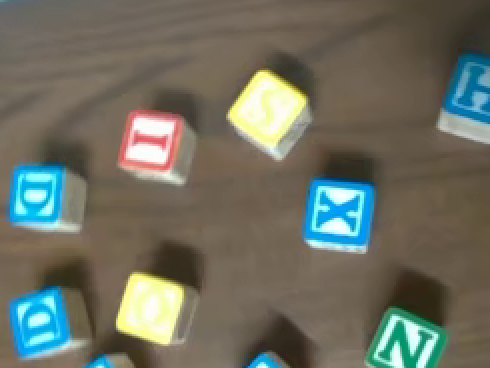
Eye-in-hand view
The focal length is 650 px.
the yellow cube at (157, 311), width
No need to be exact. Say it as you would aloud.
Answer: Four centimetres.
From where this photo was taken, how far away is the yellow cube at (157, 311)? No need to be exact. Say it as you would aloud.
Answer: Thirty-three centimetres.
